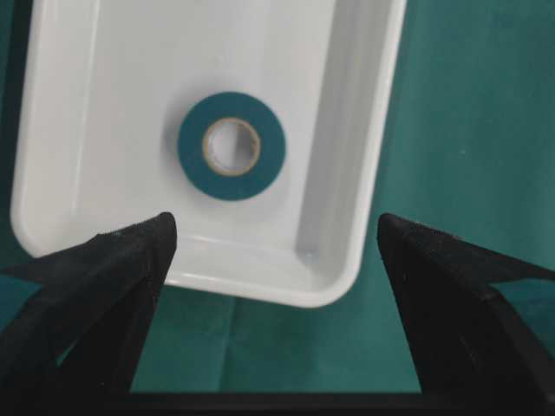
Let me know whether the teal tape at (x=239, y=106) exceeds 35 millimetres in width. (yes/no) Yes
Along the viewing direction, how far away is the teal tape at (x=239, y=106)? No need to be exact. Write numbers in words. Three hundred fifty-two millimetres
